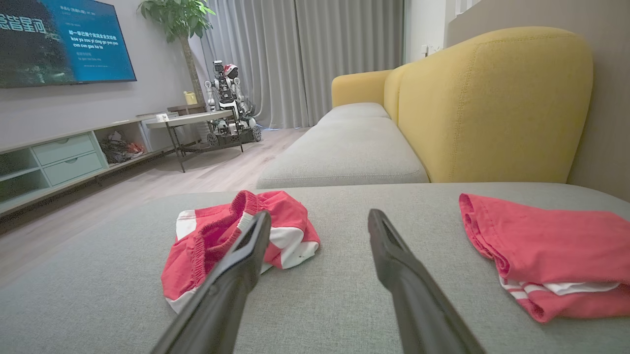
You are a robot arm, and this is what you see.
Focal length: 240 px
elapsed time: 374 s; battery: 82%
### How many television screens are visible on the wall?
There is one television screen on the wall.

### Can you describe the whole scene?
Two red and white cloth items rest on a grey upholstered surface, one crumpled on the left and one folded on the right, with two dark gripper fingers between them. Behind them is a sofa with a yellow back and grey seat. A wall-mounted screen, a low cabinet, a plant, grey curtains and a robot-like machine fill the rest of the room.

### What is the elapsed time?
374 s

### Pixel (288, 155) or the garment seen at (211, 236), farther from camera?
pixel (288, 155)

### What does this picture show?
It shows a gripper's two dark fingers above a grey cushioned surface with red and white pieces of fabric on it, in a living room.

